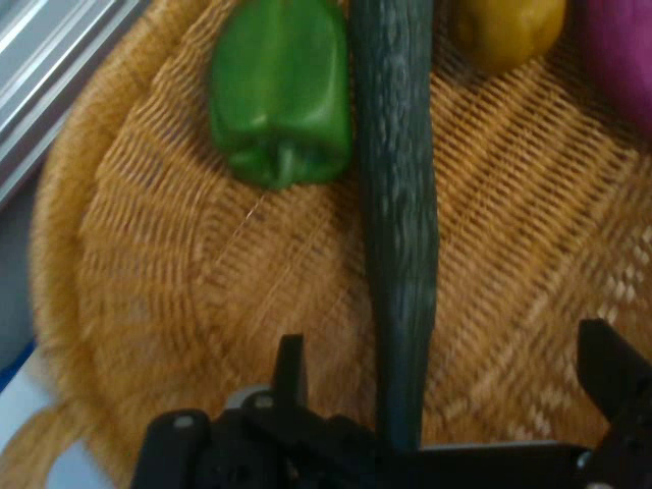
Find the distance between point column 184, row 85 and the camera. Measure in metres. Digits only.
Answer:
0.300
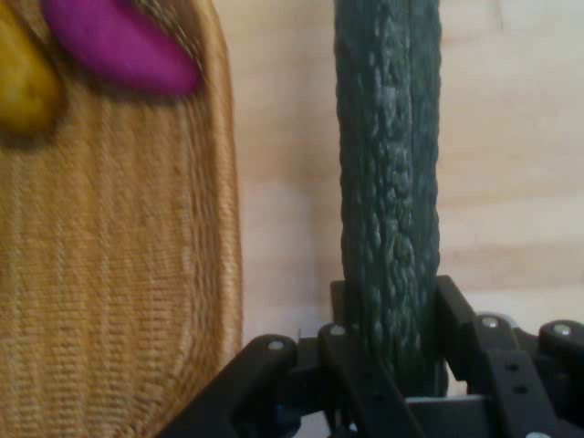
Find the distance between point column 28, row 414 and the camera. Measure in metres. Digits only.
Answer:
0.320
